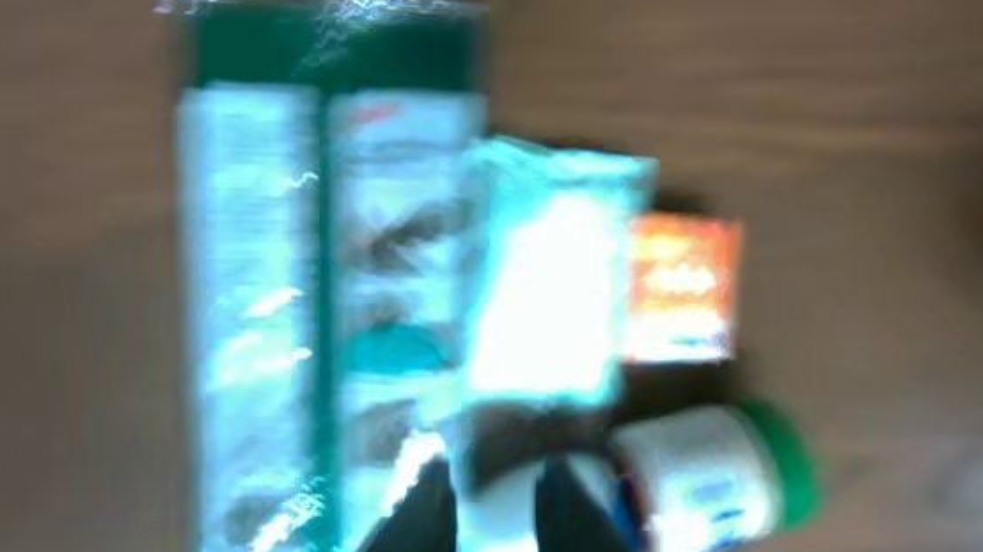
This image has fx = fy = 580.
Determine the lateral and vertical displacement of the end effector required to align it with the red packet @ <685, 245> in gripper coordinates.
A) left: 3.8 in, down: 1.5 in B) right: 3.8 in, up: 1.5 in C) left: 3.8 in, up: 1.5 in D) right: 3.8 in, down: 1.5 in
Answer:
D) right: 3.8 in, down: 1.5 in
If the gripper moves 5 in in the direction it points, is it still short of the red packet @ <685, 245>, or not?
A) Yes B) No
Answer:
A) Yes
